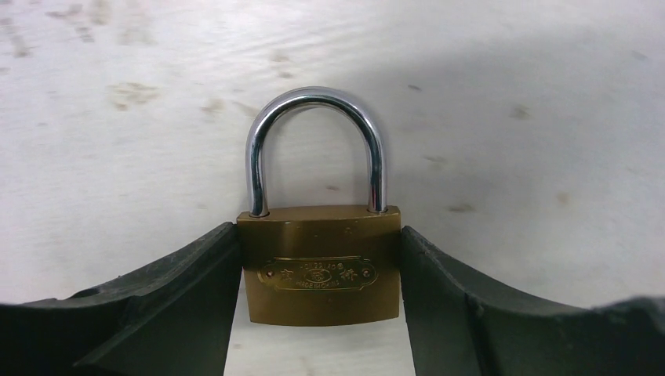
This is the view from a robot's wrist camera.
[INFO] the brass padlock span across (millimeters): 61
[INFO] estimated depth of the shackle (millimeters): 134
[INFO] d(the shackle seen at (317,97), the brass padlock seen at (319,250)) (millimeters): 61
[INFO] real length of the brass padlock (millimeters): 98
